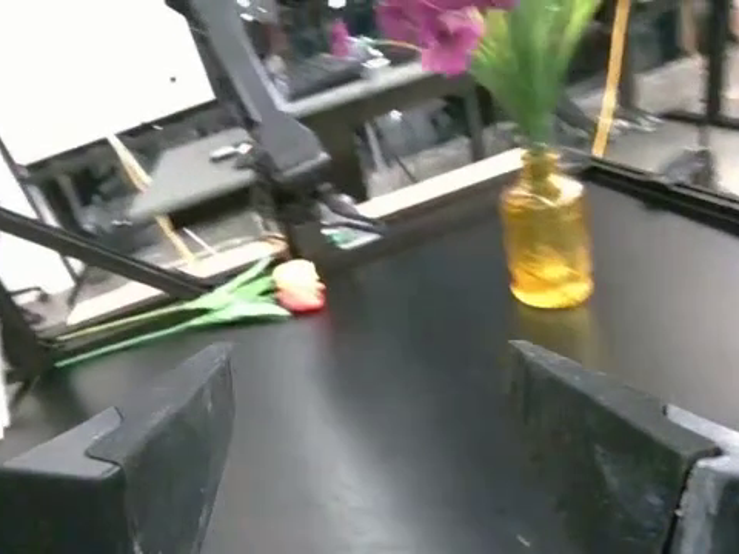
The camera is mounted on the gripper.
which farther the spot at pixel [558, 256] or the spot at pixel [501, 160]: spot at pixel [501, 160]
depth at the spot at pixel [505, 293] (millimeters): 475
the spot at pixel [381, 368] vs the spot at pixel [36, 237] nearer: spot at pixel [381, 368]
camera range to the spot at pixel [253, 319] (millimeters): 557
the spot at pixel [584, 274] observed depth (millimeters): 432
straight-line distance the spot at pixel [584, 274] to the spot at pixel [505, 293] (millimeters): 71
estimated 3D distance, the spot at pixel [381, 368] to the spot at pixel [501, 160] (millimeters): 461
